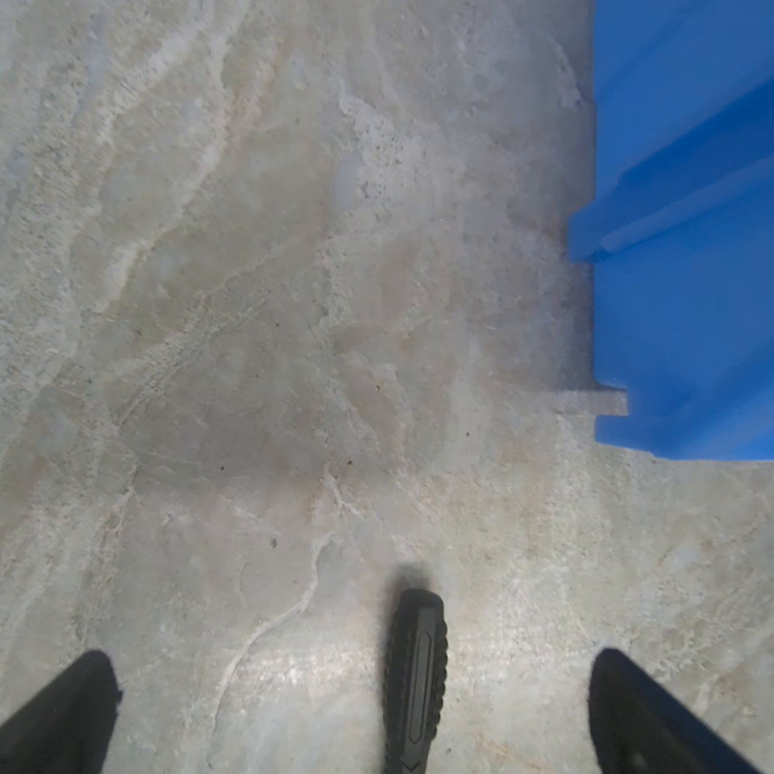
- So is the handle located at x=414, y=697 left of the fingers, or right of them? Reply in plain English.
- To line up with the handle located at x=414, y=697, the gripper must shift right.
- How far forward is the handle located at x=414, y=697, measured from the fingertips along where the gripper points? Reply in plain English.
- The handle located at x=414, y=697 lies ahead of the gripper tips, along the gripper axis, by 4.1 centimeters.
